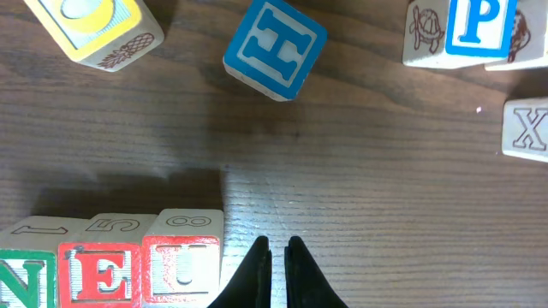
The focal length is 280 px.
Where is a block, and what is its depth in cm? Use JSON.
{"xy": [278, 41], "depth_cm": 10.2}
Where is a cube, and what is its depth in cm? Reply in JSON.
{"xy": [457, 29], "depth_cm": 11.0}
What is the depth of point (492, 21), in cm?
11.2
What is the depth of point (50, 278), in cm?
10.4
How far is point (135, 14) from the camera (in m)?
0.09
